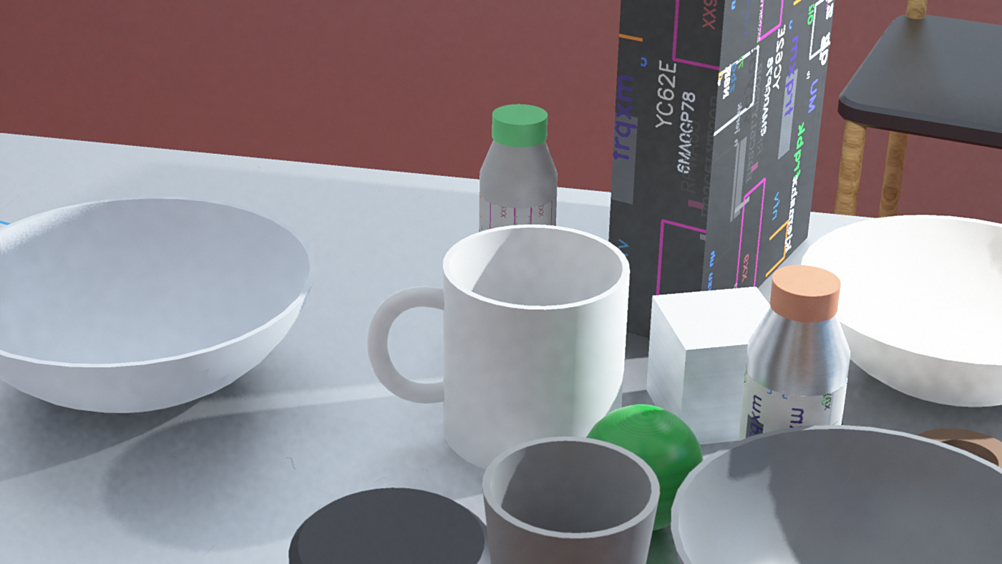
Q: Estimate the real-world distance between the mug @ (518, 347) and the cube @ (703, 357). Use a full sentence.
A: The real-world distance between the mug @ (518, 347) and the cube @ (703, 357) is approximately 9.6 cm.
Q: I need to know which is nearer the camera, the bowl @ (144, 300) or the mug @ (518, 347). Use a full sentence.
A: Measured from the camera, the closer of the bowl @ (144, 300) and the mug @ (518, 347) is the mug.
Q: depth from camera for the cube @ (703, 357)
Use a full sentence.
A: From the viewpoint of this photo, the cube @ (703, 357) is 78.1 cm away.
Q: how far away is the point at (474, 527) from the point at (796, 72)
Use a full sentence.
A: distance from the point at (796, 72) to the point at (474, 527) is roughly 36.7 cm
